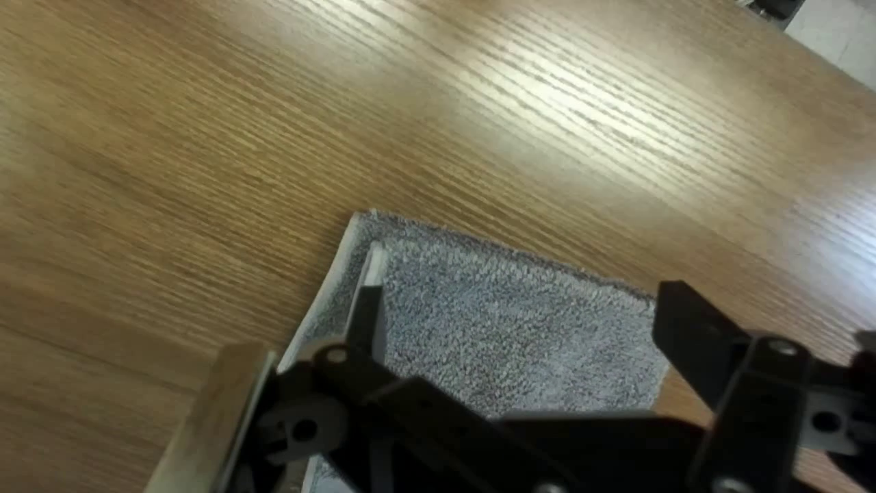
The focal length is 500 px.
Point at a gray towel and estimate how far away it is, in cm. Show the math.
Location: (521, 331)
Edge pixels: (320, 289), (667, 368)
Size in pixels = sqrt((667 - 320)**2 + (368 - 289)**2) = 356 px
True size ~ 20.7 cm
Depth = focal length * true size / size in pixels = 500 * 20.7 / 356 = 29.1 cm
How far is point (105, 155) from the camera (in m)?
0.25
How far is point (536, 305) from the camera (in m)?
0.28
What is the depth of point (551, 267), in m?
0.28
